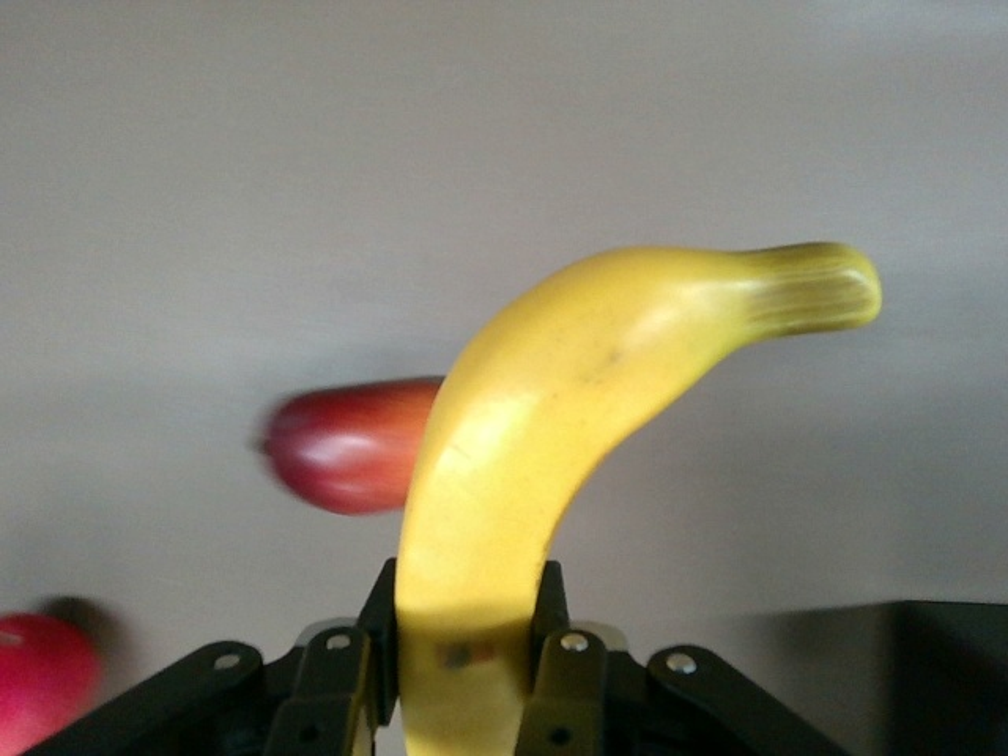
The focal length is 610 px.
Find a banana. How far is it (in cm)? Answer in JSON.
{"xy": [536, 457], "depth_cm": 12.6}
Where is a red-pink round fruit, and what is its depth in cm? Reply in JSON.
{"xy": [40, 679], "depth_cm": 31.3}
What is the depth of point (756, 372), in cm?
31.2
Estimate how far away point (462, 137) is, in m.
0.316
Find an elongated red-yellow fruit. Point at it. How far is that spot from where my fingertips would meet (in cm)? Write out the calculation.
Where the fingertips would meet: pixel (470, 615), depth ≈ 16.4 cm
Elongated red-yellow fruit: pixel (340, 448), depth ≈ 27.9 cm
Ahead = object depth - fingertip depth = 27.9 - 16.4 = 11.5 cm
Right of the fingertips ≈ -6.7 cm
Down from the fingertips ≈ -3.3 cm
Straight-line distance = √(ahead² + right² + down²) = √(11.5² + (-6.7)² + (-3.3)²) = 13.7 cm
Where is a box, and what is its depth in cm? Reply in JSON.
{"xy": [945, 679], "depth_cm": 26.9}
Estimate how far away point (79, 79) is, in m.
0.334
